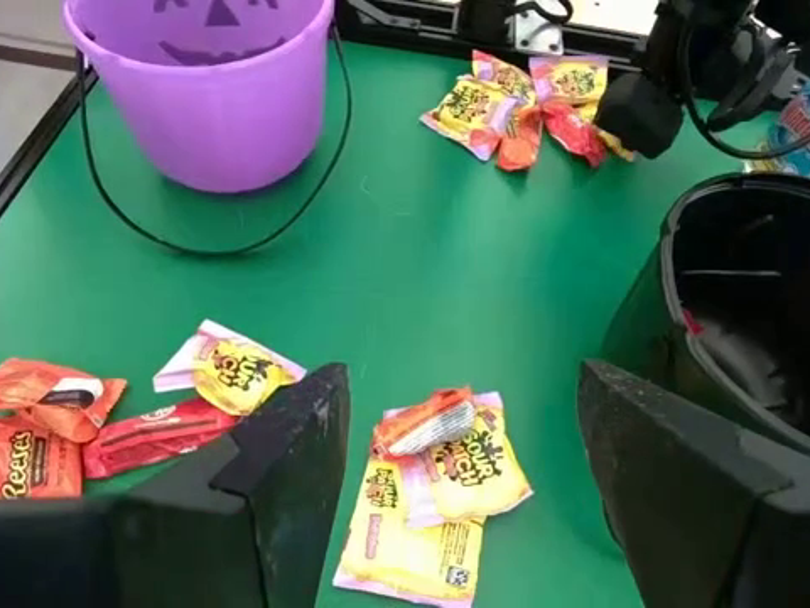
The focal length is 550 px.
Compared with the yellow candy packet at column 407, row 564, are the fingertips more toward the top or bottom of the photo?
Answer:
Top
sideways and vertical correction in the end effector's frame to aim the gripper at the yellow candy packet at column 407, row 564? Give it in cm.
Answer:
Left: 1.1 cm, down: 19.1 cm
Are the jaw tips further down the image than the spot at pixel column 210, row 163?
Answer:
Yep
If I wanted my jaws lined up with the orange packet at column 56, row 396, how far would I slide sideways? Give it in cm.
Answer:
Left: 21.6 cm
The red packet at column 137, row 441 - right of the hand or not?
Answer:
Nope
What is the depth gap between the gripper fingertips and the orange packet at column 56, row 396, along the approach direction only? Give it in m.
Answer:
About 0.181 m
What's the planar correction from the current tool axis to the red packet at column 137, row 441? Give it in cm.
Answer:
Left: 16.8 cm, down: 13.2 cm
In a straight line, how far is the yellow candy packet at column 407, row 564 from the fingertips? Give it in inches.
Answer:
About 9.3 in
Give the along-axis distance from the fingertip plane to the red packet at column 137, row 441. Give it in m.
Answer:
About 0.172 m
